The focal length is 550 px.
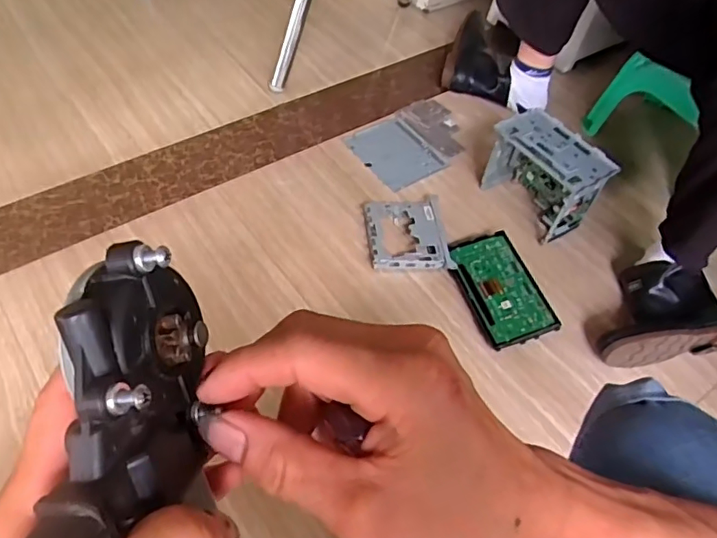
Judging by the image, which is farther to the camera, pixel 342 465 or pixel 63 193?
pixel 63 193

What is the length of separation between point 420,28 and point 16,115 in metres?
0.954

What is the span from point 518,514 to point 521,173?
96.3cm

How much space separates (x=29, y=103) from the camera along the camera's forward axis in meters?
1.084

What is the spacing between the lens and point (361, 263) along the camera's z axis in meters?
0.963

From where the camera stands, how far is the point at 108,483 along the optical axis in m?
0.160

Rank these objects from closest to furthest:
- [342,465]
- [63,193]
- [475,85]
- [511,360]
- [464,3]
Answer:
[342,465] → [511,360] → [63,193] → [475,85] → [464,3]

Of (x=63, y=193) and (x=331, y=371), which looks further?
(x=63, y=193)

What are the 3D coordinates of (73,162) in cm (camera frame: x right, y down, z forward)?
(-55.0, -20.5, 102.2)

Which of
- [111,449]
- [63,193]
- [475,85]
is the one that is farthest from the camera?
[475,85]

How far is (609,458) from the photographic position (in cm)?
36.6

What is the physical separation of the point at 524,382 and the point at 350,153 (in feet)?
1.821

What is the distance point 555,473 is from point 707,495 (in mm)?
154

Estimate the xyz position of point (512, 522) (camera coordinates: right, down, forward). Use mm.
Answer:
(57, 94, 208)

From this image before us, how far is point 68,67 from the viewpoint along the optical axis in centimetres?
115.0

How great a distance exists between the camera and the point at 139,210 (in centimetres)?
97.9

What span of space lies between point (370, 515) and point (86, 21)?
57.65 inches

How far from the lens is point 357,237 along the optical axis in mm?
998

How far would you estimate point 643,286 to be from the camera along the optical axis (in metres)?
0.943

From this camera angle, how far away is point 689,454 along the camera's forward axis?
33.4cm

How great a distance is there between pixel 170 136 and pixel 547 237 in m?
0.757

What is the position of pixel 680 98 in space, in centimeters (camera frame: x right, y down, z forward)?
(54.5, -29.0, 97.6)
